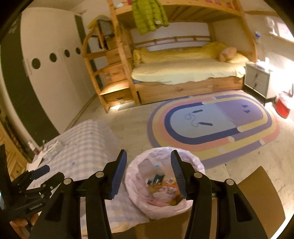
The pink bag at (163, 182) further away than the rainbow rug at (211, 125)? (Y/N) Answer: N
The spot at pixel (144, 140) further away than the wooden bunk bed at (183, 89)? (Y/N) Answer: N
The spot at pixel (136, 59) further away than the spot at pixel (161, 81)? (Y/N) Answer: Y
